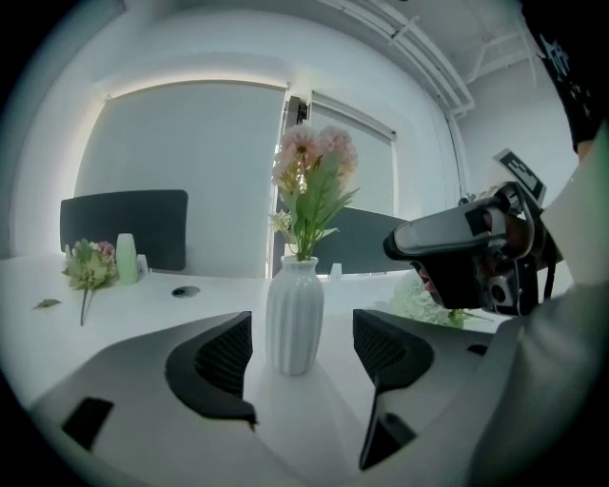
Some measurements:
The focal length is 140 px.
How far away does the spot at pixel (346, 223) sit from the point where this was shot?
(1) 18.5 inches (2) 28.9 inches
(1) 18.5 inches
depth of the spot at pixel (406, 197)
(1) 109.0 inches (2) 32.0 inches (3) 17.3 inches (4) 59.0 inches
(2) 32.0 inches
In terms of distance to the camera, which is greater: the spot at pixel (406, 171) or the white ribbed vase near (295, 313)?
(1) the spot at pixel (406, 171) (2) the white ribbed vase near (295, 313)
(1) the spot at pixel (406, 171)
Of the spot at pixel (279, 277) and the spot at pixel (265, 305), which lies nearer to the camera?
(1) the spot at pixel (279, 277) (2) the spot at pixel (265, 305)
(1) the spot at pixel (279, 277)
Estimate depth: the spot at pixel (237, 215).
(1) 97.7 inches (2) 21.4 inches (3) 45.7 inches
(2) 21.4 inches
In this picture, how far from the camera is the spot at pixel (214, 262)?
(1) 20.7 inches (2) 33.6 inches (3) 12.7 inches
(1) 20.7 inches
